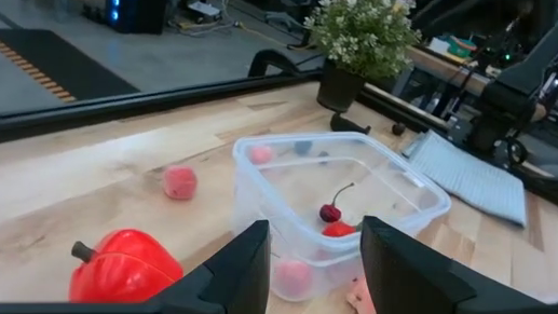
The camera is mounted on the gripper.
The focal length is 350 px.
camera range to point 97,159 - 329mm
camera range to point 473,16 - 407mm
range to point 290,276 - 241mm
distance camera to point 180,269 - 218mm
point 293,223 depth estimate - 209mm
